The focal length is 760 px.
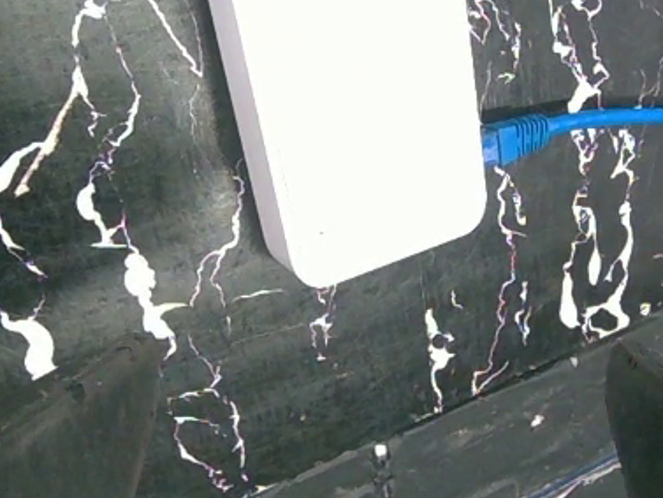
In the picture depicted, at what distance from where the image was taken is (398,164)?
0.226 metres

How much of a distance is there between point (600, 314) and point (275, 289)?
15.2 cm

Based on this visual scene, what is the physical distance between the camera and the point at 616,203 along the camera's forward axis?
0.995 ft

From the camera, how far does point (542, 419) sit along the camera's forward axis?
32.4cm

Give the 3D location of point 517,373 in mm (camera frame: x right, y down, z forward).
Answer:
(77, 51, 308)

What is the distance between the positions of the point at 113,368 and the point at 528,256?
0.197m

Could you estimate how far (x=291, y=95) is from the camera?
0.206m

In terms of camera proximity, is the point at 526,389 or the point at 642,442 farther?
the point at 526,389

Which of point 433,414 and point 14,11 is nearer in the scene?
point 14,11

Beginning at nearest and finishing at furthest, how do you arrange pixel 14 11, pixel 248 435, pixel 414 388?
pixel 14 11, pixel 248 435, pixel 414 388

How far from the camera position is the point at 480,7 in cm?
25.0

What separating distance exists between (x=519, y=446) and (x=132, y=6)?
23.1 centimetres

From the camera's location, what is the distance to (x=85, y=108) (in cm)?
20.7

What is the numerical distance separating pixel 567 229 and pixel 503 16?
3.51 inches

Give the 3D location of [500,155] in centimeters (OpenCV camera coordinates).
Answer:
(5.7, -3.1, 25.2)

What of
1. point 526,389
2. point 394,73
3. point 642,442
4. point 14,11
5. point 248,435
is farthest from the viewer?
point 526,389

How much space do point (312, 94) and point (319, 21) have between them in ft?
0.062

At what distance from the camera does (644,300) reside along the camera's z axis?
1.077 ft

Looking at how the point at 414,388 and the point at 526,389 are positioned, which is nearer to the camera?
the point at 414,388

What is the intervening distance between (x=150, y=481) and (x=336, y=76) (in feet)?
0.462

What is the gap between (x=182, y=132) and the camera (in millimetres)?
220

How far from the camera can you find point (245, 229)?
0.237 metres

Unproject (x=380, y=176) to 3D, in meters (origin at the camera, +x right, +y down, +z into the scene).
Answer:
(0.015, -0.021, 0.225)
